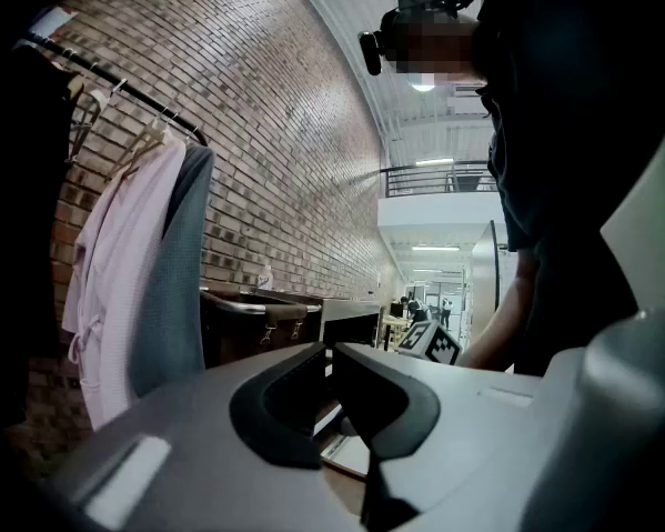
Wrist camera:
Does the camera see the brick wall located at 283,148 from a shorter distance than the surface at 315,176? Yes.
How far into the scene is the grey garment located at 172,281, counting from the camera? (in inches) 7.5
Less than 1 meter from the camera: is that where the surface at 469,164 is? No.
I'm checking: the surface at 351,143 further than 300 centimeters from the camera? No.
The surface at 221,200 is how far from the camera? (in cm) 64.0
